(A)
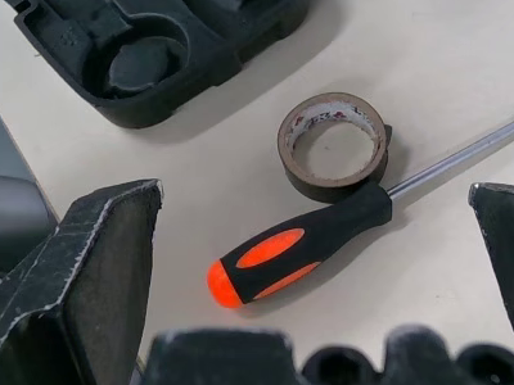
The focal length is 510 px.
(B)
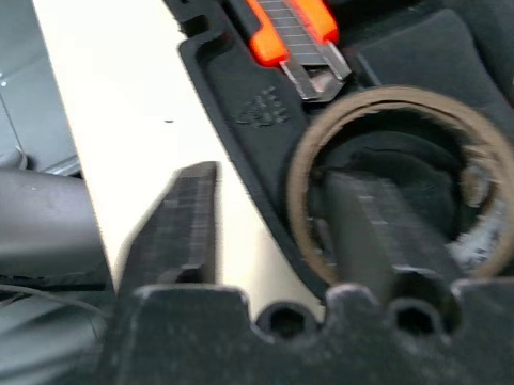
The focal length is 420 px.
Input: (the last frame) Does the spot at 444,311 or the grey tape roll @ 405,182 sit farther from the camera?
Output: The grey tape roll @ 405,182
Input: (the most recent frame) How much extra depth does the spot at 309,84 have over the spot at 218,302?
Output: 68 mm
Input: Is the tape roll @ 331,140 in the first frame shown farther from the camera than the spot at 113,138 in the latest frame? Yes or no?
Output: Yes
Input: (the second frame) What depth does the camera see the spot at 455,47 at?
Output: 126 mm
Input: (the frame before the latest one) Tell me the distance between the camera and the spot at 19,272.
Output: 65 mm
